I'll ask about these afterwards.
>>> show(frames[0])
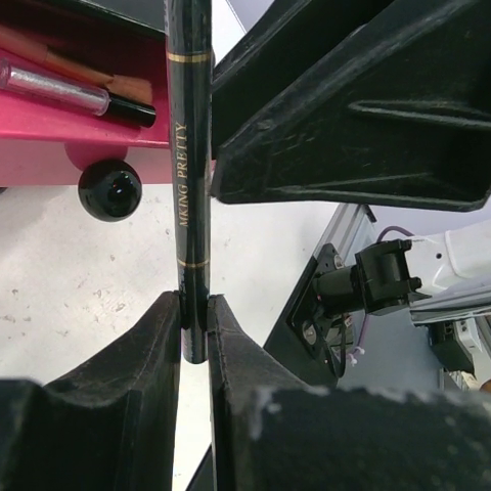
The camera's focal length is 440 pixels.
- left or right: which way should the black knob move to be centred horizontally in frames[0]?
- right
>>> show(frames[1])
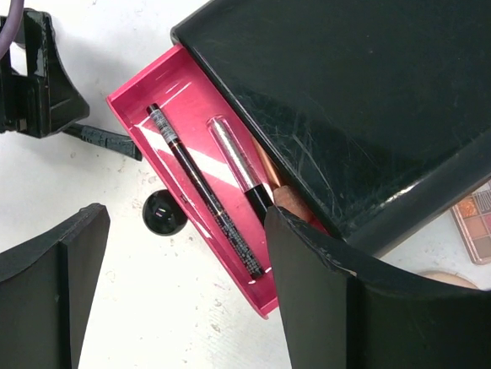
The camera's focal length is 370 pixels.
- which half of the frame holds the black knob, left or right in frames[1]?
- left
